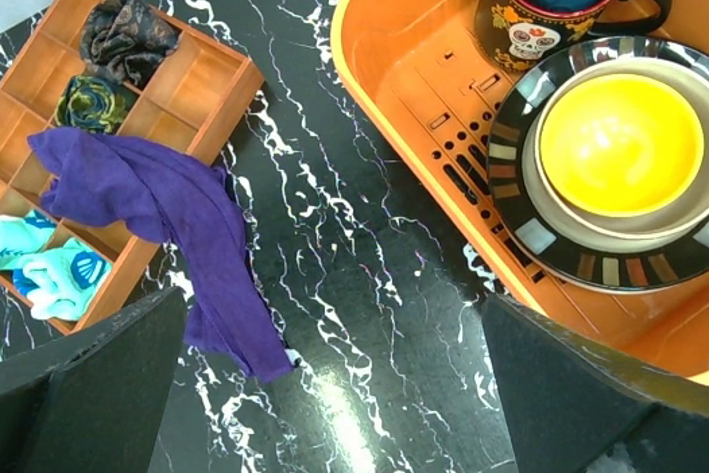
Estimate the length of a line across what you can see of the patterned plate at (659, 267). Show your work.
Actual size ≈ 22.0 cm
Opposite edges: (628, 37), (628, 291)
Size in pixels = 291 − 37 = 254 px
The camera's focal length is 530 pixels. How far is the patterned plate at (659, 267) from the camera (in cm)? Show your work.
Distance from the camera = focal length × actual size ÷ size in pixels = 530 × 22.0 ÷ 254 = 45.9 cm
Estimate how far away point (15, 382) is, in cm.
7.9
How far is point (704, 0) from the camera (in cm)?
41.1
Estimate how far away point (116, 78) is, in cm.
56.5
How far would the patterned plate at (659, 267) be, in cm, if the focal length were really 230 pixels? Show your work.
Distance from the camera = focal length × actual size ÷ size in pixels = 230 × 22.0 ÷ 254 = 19.9 cm
